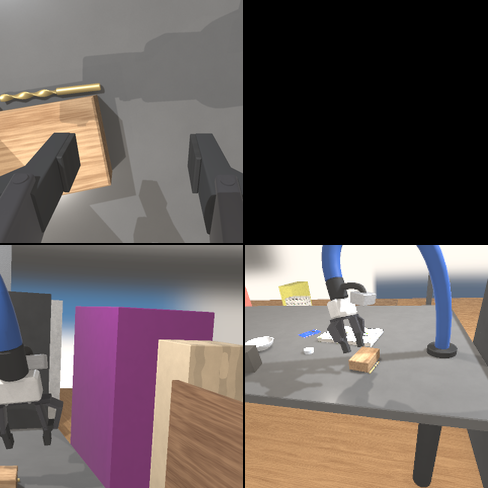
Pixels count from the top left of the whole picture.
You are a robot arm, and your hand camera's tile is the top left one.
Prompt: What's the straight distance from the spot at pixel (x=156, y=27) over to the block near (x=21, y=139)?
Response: 4.6 in

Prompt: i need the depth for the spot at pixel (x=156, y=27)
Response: 7.1 in

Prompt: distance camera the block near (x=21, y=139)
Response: 6.3 in

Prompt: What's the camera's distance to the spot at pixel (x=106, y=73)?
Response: 7.3 in

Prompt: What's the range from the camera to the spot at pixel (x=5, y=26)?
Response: 7.1 in

